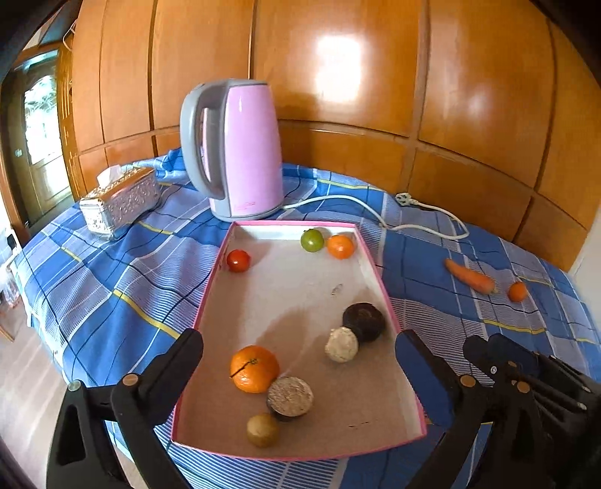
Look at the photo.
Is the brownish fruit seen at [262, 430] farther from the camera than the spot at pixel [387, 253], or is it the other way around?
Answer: The spot at pixel [387, 253]
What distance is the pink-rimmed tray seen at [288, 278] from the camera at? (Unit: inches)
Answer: Approx. 11.4 inches
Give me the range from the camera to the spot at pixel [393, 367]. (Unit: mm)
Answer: Approx. 194 millimeters
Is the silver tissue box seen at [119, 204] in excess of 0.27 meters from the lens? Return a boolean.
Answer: True
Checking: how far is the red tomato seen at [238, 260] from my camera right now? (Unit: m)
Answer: Approx. 0.283 meters
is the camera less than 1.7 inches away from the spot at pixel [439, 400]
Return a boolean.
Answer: False
